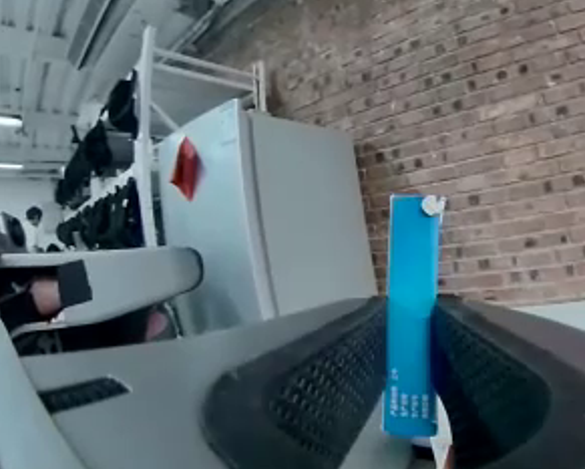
Question: Does the point at (473, 15) lie farther from the camera than the point at (256, 61)?
a) Yes
b) No
Answer: b) No

Question: Where along the depth axis is the point at (155, 97), counting from the camera?
a) 1428 millimeters
b) 921 millimeters
c) 2212 millimeters
d) 3427 millimeters
Answer: a) 1428 millimeters

Question: Estimate how far from the lens the point at (364, 103) is.
a) 557 millimeters
b) 1164 millimeters
Answer: b) 1164 millimeters

Question: The point at (256, 61) to the point at (411, 87), how far?
a) 2741 millimeters
b) 1678 millimeters
c) 1028 millimeters
Answer: c) 1028 millimeters

Question: Could you check if the point at (411, 87) is closer to the camera than 2000 millimeters?
a) No
b) Yes
Answer: b) Yes

